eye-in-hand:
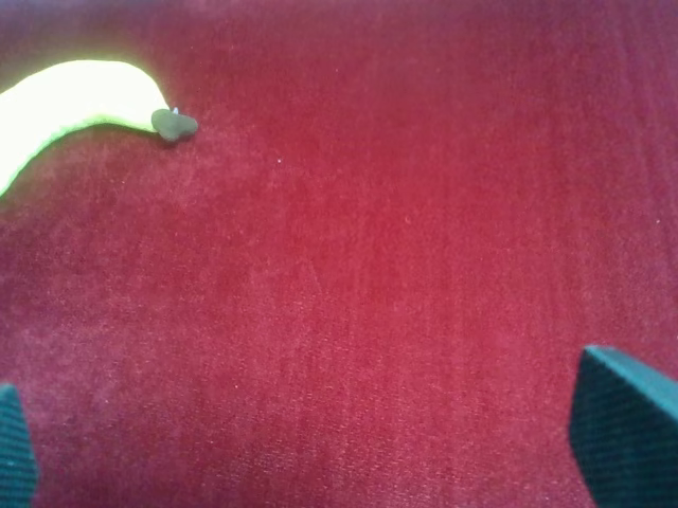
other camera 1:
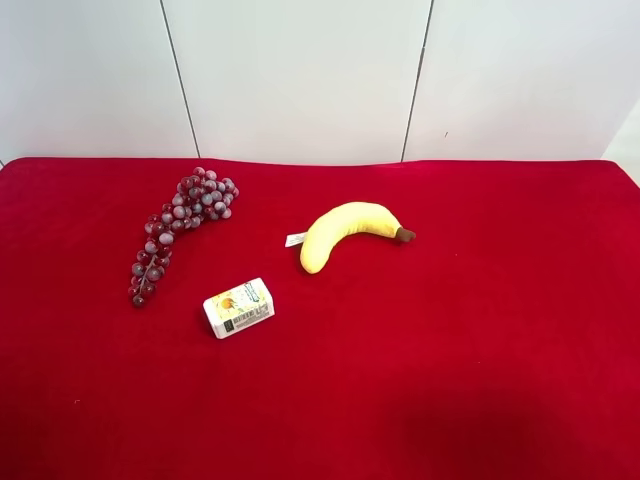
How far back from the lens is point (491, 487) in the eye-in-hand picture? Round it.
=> ~34 cm
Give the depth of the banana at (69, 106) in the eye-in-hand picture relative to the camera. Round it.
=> ~50 cm
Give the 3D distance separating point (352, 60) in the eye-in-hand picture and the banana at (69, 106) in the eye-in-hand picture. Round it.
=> ~22 cm
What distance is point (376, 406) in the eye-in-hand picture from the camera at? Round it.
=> ~37 cm
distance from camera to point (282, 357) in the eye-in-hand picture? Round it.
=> ~39 cm
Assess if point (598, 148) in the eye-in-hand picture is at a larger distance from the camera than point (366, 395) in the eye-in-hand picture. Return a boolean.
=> true
